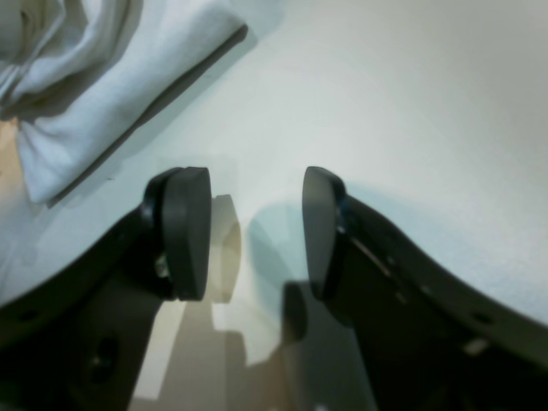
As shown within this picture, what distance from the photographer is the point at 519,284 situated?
0.10 meters

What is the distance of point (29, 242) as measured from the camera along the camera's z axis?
0.19 metres

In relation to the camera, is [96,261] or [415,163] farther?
[415,163]

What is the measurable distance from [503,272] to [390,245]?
63 mm

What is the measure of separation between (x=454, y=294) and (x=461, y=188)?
0.07 metres

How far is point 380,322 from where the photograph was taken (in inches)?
2.82

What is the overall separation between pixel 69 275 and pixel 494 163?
136 mm

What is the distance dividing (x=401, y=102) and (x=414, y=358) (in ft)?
0.34

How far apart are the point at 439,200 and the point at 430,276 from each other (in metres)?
0.07

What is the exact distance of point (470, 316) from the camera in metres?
0.05

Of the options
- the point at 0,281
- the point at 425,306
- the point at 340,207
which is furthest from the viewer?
the point at 0,281

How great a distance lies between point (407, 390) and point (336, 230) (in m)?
0.04

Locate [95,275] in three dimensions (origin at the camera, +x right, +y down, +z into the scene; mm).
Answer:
(-37, 14, 64)

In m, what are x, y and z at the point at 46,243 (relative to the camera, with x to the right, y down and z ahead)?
(-0.135, 0.023, 0.185)

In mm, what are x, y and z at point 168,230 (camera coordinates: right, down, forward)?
(-28, 7, 83)

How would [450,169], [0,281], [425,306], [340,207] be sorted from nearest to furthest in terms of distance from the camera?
[425,306]
[340,207]
[450,169]
[0,281]

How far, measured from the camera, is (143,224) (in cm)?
8.0

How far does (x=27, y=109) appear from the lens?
0.18 metres

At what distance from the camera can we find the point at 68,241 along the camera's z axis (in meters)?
0.18

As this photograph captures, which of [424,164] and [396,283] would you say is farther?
[424,164]

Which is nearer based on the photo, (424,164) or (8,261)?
(424,164)

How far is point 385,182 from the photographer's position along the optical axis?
125 mm

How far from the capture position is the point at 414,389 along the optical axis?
0.06 m
